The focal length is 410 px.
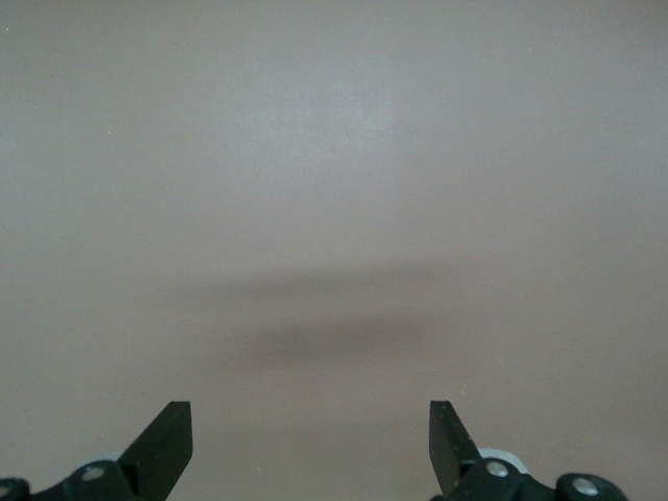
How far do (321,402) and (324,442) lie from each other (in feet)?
0.217

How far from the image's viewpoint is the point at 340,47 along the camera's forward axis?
0.527m

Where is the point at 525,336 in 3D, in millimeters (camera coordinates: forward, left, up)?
(599, -280, -121)

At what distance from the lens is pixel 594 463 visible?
635 mm

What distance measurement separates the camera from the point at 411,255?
1.884 feet

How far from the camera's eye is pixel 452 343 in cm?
59.7

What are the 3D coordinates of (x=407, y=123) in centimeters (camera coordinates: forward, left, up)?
(54.5, -9.5, 17.7)

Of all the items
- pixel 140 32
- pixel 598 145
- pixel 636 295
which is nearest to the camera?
pixel 140 32

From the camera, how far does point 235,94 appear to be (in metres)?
0.533

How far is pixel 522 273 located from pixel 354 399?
0.308m

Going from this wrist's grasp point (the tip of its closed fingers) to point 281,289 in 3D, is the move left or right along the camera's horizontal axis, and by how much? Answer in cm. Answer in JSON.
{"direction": "left", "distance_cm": 6.9}

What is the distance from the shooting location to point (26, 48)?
51.7 cm

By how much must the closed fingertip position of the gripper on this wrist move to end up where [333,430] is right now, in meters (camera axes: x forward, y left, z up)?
(0.450, -0.005, -0.205)

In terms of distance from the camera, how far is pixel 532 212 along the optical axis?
1.867 ft

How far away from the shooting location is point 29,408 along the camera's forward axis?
596 mm

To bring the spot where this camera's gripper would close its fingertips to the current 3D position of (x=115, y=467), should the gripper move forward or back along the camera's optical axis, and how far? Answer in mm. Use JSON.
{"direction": "back", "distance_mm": 57}

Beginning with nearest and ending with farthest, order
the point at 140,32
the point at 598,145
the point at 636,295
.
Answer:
the point at 140,32 < the point at 598,145 < the point at 636,295

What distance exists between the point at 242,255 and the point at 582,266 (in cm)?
49.0

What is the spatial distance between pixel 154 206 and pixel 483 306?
487mm

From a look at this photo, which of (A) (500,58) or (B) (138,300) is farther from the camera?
(B) (138,300)

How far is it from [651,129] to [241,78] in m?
0.565

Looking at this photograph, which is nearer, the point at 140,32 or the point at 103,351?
the point at 140,32

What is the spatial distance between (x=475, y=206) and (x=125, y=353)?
545 mm

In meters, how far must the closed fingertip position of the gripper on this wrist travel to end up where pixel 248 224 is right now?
0.426

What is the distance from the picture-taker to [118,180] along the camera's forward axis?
54.7 centimetres

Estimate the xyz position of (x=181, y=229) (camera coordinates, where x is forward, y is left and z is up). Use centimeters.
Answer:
(56.0, 21.7, 3.6)
